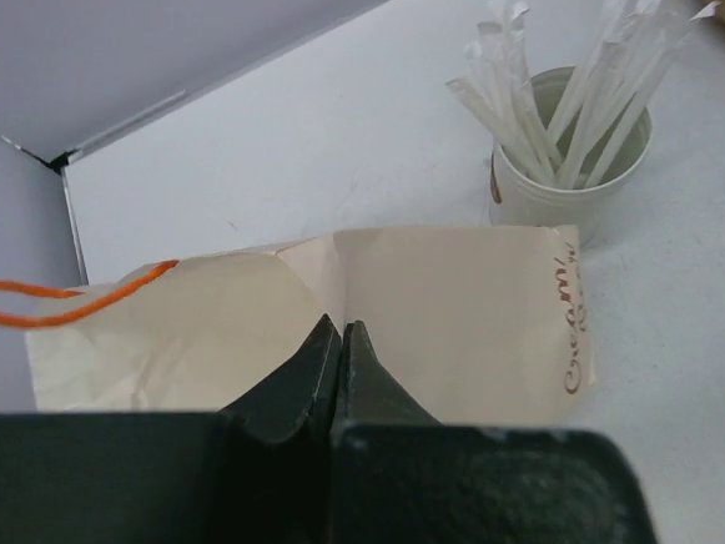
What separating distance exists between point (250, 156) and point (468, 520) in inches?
23.27

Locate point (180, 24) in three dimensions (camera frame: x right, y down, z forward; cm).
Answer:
(-21.2, -28.8, 56.5)

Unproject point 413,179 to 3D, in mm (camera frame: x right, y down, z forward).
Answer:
(55, -100, 530)

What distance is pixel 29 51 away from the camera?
51.4 centimetres

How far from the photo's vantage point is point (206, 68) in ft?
2.062

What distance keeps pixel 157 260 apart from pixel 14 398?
0.645 ft

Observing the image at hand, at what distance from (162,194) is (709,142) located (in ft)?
1.946

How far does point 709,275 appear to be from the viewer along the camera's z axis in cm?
43.9

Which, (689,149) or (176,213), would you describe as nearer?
(689,149)

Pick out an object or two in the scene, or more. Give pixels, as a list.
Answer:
- bag (463, 311)

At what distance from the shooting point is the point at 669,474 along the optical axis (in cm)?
40.4

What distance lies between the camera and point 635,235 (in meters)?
0.463

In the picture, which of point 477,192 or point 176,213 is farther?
point 176,213

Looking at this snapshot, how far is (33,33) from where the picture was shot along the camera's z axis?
19.69 inches

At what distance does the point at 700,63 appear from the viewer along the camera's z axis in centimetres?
49.4

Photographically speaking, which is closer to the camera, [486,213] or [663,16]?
[663,16]

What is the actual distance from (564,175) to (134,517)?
40.1cm

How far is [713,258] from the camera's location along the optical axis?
44.2cm
